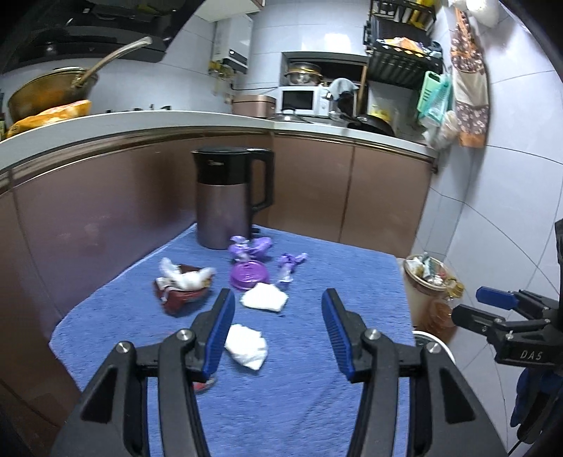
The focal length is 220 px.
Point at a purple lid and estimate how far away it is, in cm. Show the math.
Pixel: (249, 273)
Endpoints: (230, 279), (267, 271)
Size in pixels = √((267 - 230)² + (279 - 271)²) = 38 px
True size ≈ 7.5 cm
Depth = focal length · true size / size in pixels = 220 · 7.5 / 38 = 43.4 cm
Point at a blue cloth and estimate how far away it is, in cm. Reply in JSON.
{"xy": [296, 406], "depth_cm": 20.3}
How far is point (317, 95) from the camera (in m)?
1.340
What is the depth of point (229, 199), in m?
0.487
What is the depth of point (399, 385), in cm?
21.5
